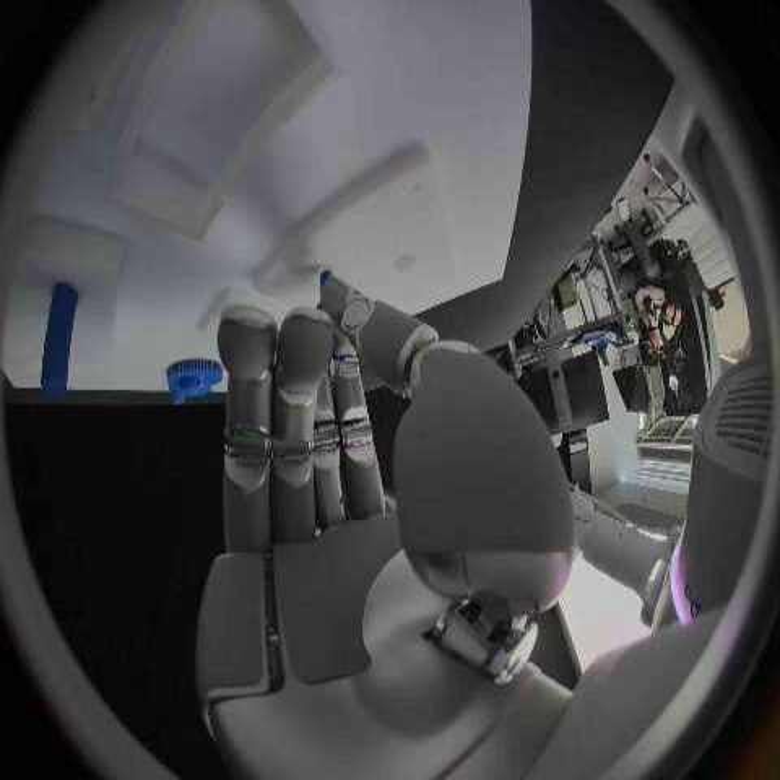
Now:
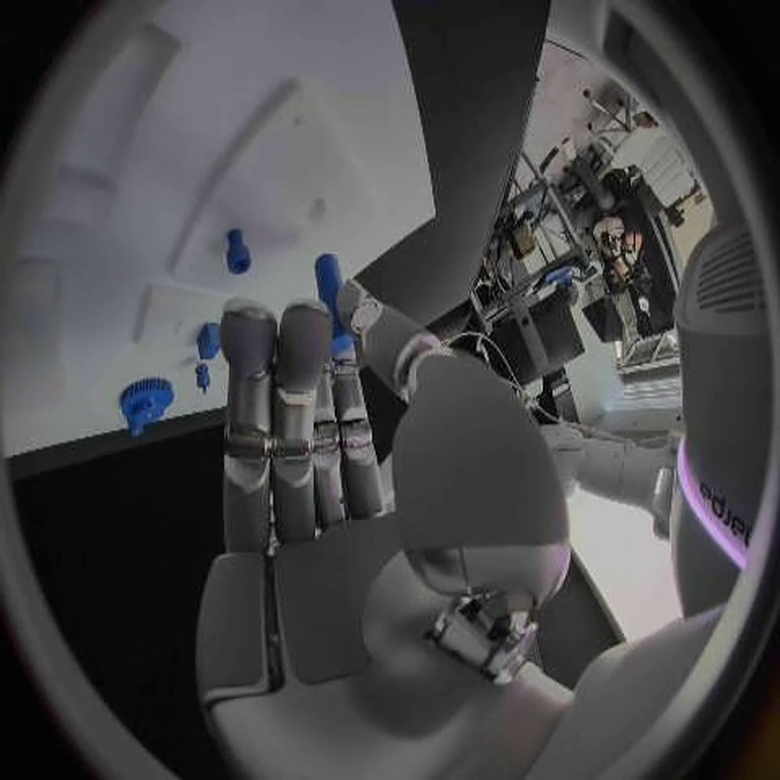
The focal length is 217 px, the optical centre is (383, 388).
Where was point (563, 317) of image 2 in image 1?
[593, 378]
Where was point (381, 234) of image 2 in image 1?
[450, 289]
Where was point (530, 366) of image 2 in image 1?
[553, 420]
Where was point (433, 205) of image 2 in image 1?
[503, 269]
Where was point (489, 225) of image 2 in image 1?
[544, 291]
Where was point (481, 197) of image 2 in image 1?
[545, 270]
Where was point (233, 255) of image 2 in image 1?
[324, 294]
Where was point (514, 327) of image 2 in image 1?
[544, 377]
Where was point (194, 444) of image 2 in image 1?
[217, 411]
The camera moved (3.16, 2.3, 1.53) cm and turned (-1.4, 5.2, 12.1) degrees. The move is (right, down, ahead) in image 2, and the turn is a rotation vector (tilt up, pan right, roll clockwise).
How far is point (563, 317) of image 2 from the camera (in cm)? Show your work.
Same point in image 1: (593, 378)
Lens distortion: too large to triangulate
Estimated depth ~ 86.1 cm
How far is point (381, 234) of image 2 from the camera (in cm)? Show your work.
Same point in image 1: (450, 289)
Lens distortion: too large to triangulate
Estimated depth ~ 18.6 cm
